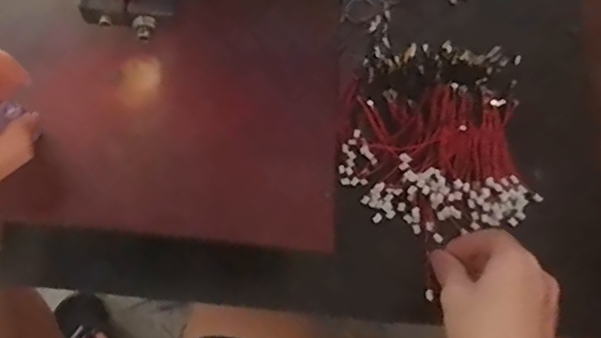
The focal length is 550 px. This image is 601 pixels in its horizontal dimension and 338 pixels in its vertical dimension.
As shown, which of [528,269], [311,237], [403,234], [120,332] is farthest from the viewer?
[120,332]

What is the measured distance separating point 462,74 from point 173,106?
0.30 metres

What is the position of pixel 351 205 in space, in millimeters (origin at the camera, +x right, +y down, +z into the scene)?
(41, 31, 504)

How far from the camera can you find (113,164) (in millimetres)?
363

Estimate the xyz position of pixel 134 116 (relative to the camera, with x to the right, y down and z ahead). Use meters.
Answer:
(-0.117, -0.037, 0.373)

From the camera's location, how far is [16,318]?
640mm

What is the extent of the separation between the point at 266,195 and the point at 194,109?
8.1 centimetres

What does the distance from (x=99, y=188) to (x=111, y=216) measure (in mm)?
21

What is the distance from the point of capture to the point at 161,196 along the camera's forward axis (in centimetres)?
36.9

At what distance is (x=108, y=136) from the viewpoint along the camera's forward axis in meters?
0.36

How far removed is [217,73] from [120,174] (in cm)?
10.3

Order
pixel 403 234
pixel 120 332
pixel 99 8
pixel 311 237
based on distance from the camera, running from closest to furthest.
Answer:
1. pixel 99 8
2. pixel 311 237
3. pixel 403 234
4. pixel 120 332

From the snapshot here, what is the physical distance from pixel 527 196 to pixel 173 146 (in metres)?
0.32

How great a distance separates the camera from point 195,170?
14.75 inches

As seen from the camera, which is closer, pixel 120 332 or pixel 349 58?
pixel 349 58

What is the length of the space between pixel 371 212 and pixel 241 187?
0.16m

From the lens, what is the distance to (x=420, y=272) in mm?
491

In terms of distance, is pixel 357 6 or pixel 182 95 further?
pixel 357 6

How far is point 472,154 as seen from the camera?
20.55 inches

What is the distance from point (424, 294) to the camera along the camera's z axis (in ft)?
1.59

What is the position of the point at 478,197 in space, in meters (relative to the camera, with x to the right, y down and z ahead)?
(0.147, 0.022, 0.508)

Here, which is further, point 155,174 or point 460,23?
point 460,23

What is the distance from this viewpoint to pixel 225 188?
375 millimetres
